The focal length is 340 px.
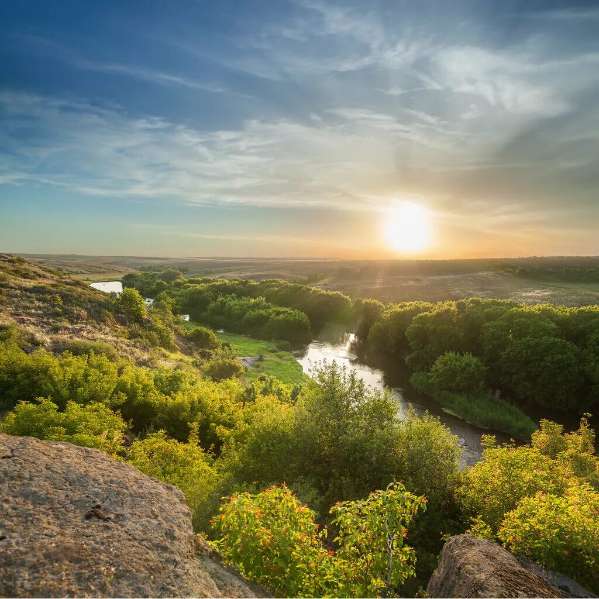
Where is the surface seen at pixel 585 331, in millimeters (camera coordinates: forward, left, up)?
(43250, -36202, -4031)

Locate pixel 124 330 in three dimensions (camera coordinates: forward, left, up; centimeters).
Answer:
(4044, 2071, -363)

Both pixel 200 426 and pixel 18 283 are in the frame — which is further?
pixel 18 283

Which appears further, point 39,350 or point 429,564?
point 39,350

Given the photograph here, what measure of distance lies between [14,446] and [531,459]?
20956 mm

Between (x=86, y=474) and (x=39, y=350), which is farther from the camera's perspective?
(x=39, y=350)

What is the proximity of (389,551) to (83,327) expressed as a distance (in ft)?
122

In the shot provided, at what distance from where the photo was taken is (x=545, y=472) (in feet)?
48.8

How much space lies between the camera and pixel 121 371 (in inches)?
1086

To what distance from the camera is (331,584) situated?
738 cm

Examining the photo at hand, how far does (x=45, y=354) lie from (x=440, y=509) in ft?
86.9

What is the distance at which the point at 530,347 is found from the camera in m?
42.6

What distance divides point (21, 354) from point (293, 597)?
23.5m

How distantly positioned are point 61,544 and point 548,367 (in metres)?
47.5

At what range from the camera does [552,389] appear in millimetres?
39719

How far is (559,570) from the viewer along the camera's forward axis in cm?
954

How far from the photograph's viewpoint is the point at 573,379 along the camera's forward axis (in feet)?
127

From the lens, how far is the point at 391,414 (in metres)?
19.9

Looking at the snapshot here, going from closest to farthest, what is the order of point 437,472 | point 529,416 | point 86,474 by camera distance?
point 86,474
point 437,472
point 529,416

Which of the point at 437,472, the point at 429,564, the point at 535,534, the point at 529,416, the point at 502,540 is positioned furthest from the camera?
the point at 529,416

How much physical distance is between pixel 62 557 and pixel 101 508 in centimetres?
137

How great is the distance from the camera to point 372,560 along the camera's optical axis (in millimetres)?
7785

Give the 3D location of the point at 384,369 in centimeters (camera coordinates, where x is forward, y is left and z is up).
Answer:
(5547, -1371, -1143)
